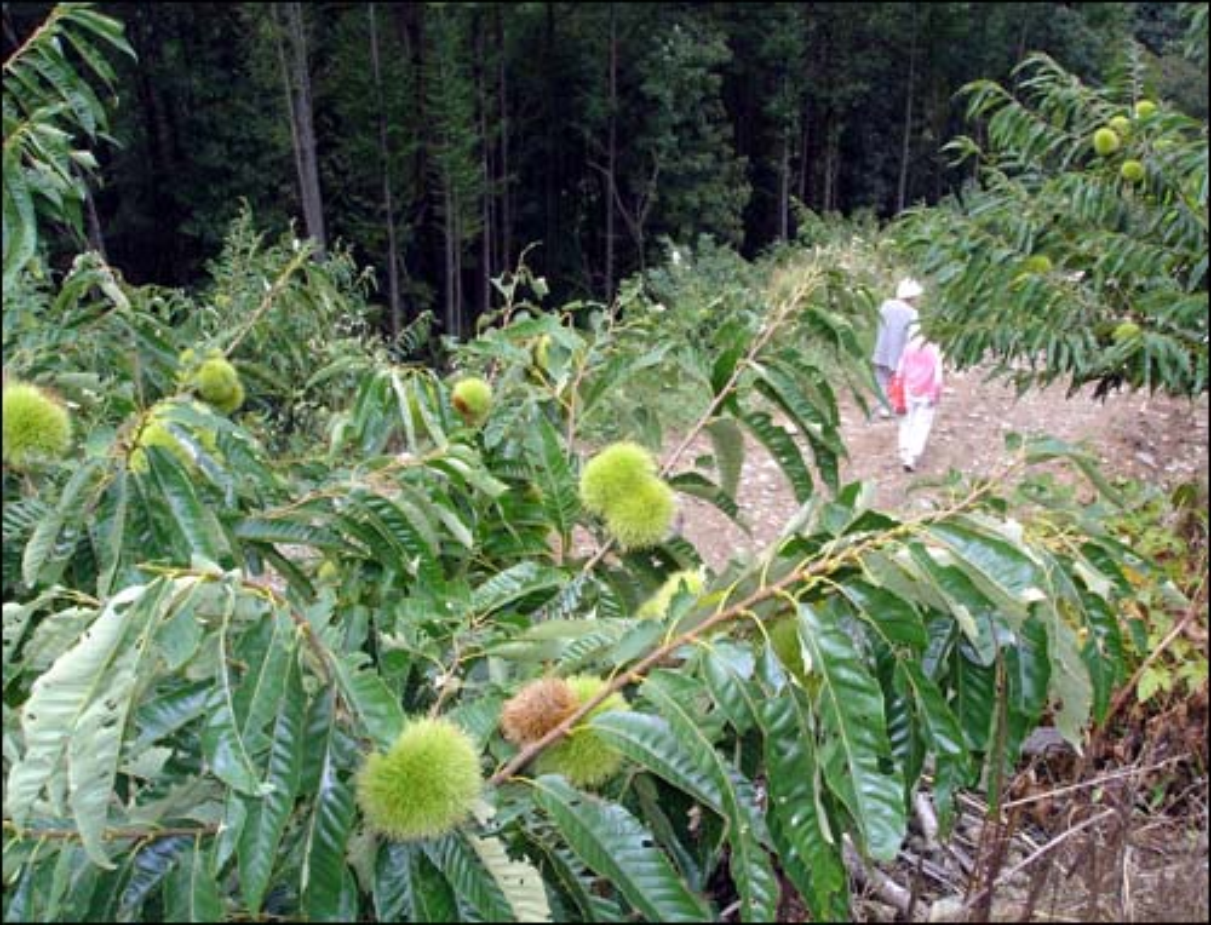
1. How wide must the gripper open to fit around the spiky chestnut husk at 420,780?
About 7.3cm.
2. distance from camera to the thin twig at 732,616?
About 97.1cm.
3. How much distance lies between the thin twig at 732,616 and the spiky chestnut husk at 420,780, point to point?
About 21.2cm.
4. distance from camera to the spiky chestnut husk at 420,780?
About 89.4cm.
